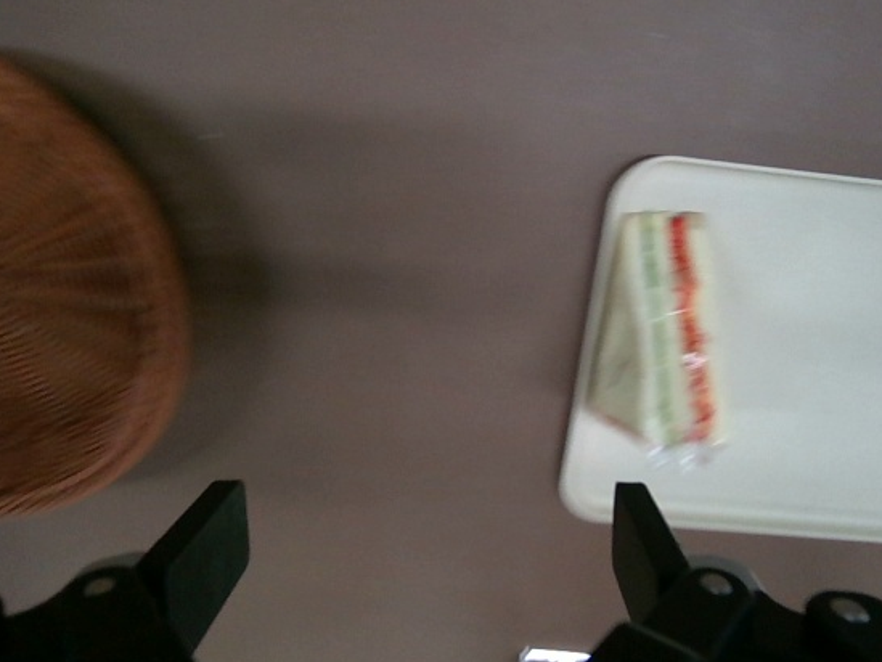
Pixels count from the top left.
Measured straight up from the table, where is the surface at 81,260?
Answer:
roughly 0.017 meters
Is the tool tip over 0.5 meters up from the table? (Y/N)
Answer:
N
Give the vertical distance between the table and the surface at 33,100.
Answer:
roughly 0.056 meters
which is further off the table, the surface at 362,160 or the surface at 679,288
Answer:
the surface at 679,288
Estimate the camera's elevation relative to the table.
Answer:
roughly 0.390 meters
